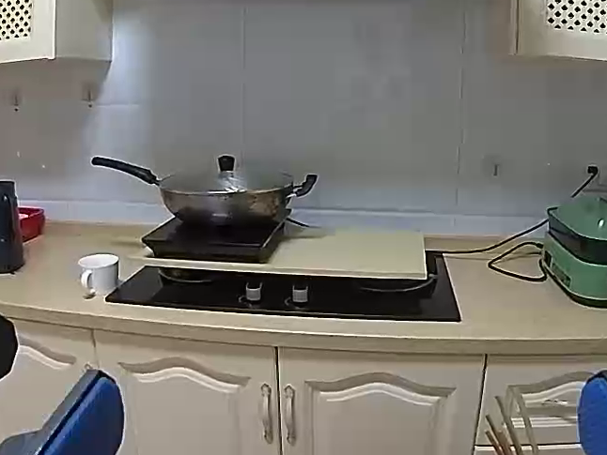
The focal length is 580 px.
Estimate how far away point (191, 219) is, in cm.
126.3
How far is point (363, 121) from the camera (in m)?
1.52
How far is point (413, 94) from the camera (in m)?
1.49
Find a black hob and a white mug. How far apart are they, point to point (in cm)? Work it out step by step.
Black hob: at (426, 299), depth ≈ 121.0 cm
White mug: at (97, 269), depth ≈ 115.4 cm
Offset in the image plane ≈ 70.2 cm
Depth offset = 121.0 - 115.4 = 5.6 cm
Straight-line distance = sqrt(offset in the image plane^2 + depth offset^2) = sqrt(70.2^2 + 5.6^2) = 70.4 cm
